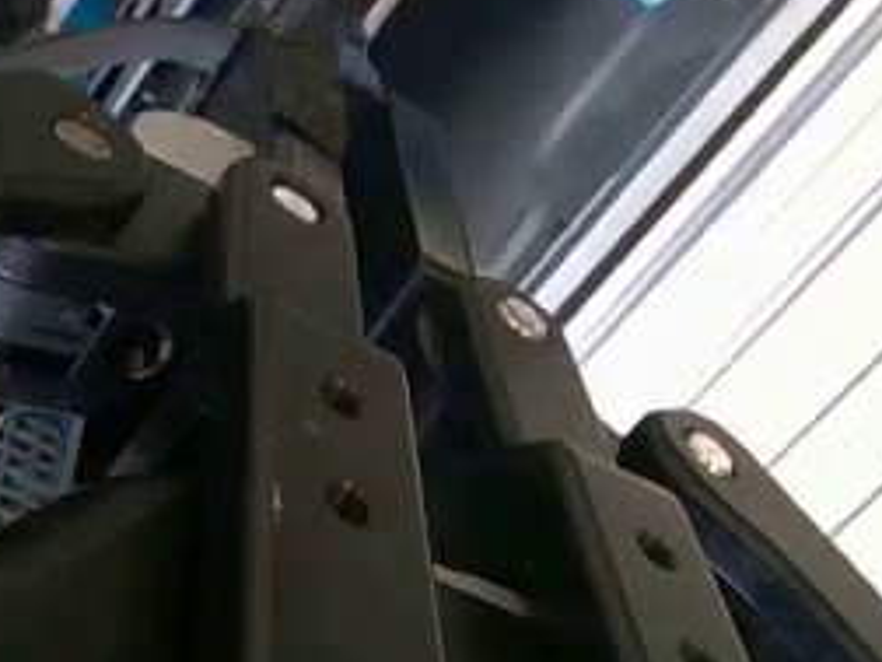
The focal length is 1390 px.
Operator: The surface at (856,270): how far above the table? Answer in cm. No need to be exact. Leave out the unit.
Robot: 0
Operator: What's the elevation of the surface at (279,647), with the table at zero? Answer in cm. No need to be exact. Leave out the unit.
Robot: 29
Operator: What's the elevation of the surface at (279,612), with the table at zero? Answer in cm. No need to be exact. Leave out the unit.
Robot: 29
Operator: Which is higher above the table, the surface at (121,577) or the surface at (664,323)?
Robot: surface at (121,577)
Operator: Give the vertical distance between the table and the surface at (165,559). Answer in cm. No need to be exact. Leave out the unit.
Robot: 28
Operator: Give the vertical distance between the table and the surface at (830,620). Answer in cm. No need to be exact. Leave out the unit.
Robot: 27
